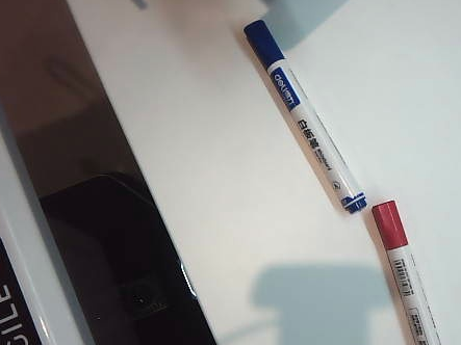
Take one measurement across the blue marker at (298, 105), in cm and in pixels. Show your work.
Actual size ≈ 14.5 cm
Endpoints: (250, 23), (359, 210)
Apparent size = √((359 - 250)² + (210 - 23)²) = 216 px
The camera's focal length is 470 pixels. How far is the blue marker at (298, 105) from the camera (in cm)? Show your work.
Depth = focal length · actual size / apparent size = 470 · 14.5 / 216 = 31.6 cm
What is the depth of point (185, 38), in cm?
33.0
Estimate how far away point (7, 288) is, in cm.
30.7
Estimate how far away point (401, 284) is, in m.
0.31
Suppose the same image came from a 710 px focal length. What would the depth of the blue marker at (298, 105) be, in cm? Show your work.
Depth = focal length · actual size / apparent size = 710 · 14.5 / 216 = 47.7 cm
